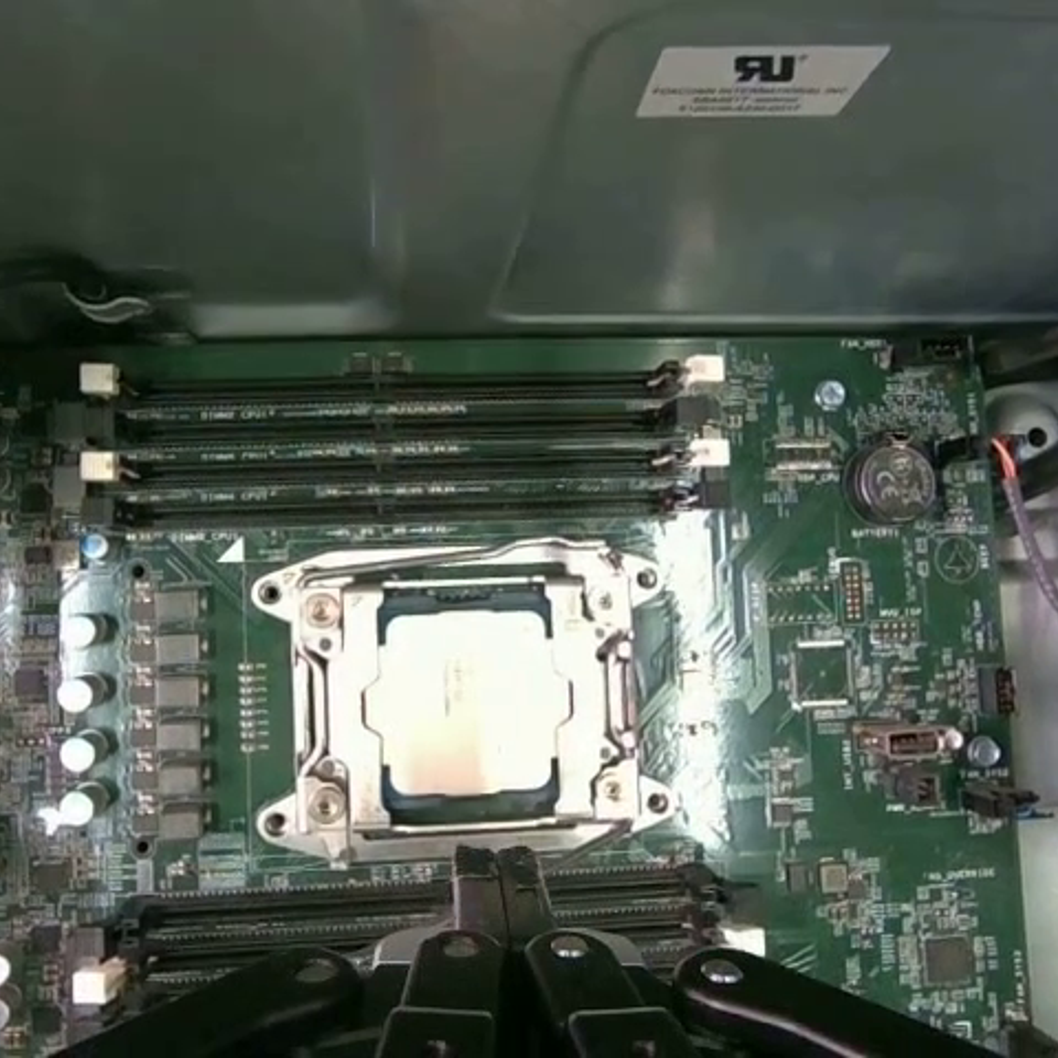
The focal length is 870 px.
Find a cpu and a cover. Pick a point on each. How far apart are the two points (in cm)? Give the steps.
Cpu: at (468, 702), depth ≈ 20.8 cm
Cover: at (616, 730), depth ≈ 21.3 cm
Offset in the image plane ≈ 3.7 cm
Depth offset = 21.3 - 20.8 = 0.5 cm
Distance = sqrt(offset in the image plane^2 + depth offset^2) = sqrt(3.7^2 + 0.5^2) = 3.7 cm
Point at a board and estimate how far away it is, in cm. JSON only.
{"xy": [799, 884], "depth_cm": 21.8}
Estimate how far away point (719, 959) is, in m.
0.108
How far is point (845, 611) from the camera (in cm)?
22.5
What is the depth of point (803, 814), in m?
0.221
